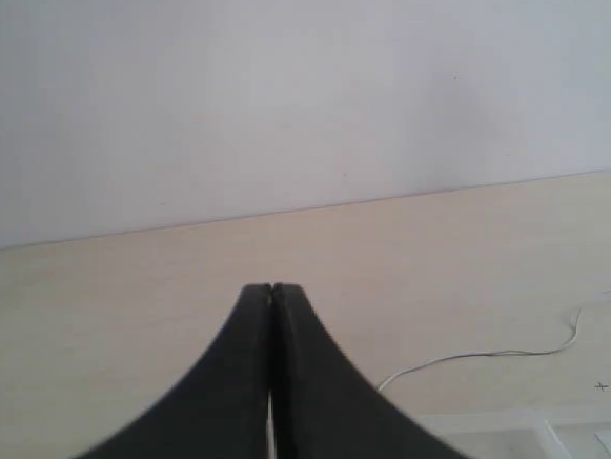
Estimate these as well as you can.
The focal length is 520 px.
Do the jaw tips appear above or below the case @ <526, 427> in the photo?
above
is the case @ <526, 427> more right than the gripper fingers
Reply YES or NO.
YES
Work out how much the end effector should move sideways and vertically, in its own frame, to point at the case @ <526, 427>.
17.2 centimeters to the right, then 21.1 centimeters down
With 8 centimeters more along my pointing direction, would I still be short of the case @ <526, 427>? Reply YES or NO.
YES
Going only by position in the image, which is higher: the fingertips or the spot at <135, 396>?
the fingertips
